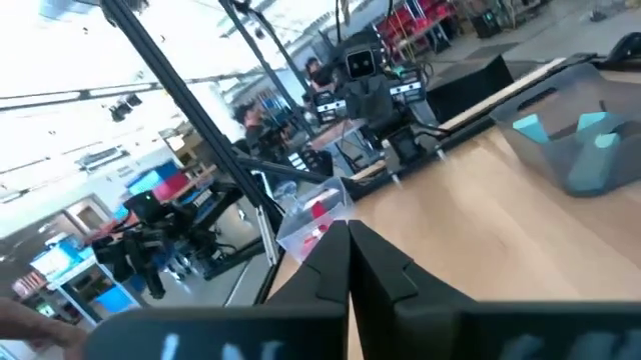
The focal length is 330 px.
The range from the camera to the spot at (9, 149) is 343.4 cm.
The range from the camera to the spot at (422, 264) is 41.7 cm.
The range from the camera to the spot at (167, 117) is 448.7 cm.
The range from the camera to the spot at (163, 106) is 444.3 cm.
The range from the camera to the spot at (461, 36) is 565.6 cm.
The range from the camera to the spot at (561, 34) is 358.5 cm.
